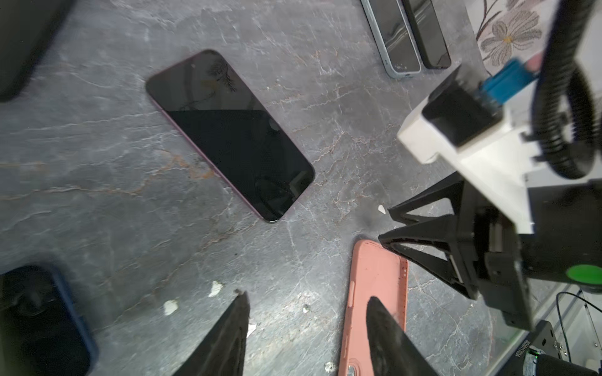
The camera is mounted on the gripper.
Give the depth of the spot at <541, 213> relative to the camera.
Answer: 12.8 cm from the camera.
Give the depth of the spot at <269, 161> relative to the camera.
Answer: 19.5 cm from the camera.
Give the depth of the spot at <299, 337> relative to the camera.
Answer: 18.2 cm from the camera.
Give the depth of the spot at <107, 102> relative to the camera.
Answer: 15.4 cm from the camera.
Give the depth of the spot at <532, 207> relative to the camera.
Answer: 13.3 cm from the camera.
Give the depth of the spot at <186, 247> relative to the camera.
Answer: 15.9 cm from the camera.
